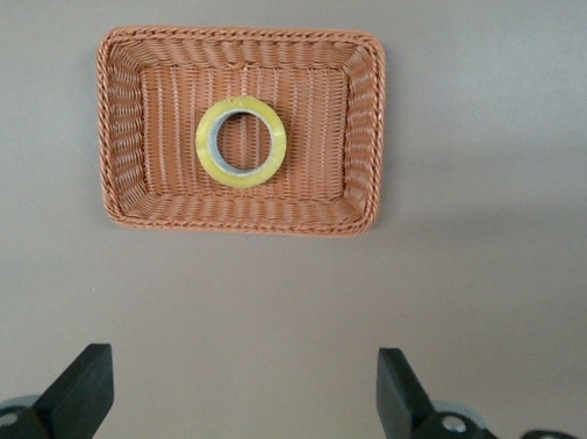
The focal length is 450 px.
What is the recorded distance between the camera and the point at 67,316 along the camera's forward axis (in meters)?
0.641

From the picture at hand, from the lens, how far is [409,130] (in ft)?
1.959

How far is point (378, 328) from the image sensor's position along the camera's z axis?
64.6 centimetres

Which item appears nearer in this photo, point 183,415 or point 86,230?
point 86,230

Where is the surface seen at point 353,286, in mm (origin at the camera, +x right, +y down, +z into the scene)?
(84, 93, 636)

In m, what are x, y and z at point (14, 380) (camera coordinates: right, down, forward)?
(-0.416, 0.240, 0.659)

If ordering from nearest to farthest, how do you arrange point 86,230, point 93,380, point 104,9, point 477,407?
point 93,380
point 104,9
point 86,230
point 477,407

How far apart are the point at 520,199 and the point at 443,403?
1.020 ft

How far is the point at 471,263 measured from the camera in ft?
2.067

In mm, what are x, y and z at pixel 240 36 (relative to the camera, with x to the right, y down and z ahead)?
(-63, -215, 517)

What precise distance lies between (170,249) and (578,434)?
2.110ft

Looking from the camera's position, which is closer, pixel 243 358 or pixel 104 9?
pixel 104 9

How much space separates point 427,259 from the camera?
24.76 inches

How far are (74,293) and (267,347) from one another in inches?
11.32

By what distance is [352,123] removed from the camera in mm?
587

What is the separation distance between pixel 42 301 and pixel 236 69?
1.414ft

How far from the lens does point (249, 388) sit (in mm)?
662

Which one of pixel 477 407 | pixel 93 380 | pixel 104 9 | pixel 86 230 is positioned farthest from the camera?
pixel 477 407

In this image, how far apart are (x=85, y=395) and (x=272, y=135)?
1.525 feet

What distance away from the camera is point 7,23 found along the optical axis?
566 millimetres

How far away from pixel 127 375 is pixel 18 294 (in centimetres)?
19.7

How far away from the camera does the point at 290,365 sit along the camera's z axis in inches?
25.83

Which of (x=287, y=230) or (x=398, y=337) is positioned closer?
(x=287, y=230)
